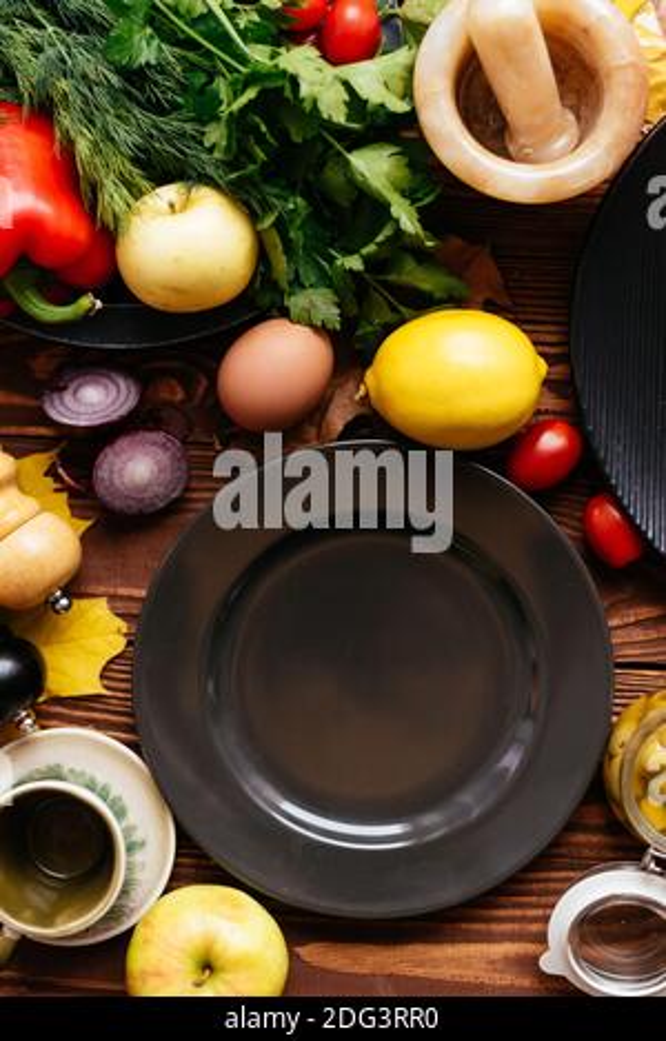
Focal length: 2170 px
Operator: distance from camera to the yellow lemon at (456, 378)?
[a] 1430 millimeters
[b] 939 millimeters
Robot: [b] 939 millimeters
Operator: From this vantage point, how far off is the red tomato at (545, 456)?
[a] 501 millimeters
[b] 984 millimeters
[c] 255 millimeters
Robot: [b] 984 millimeters
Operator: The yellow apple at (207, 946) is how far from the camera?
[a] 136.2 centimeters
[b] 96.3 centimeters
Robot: [b] 96.3 centimeters
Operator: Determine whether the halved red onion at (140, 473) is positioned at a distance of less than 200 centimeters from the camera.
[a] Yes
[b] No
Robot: [a] Yes
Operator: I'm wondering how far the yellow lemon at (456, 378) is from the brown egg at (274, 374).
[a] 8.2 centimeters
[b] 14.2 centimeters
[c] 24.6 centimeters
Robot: [a] 8.2 centimeters
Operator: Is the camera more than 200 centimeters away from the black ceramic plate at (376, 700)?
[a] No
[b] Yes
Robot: [a] No
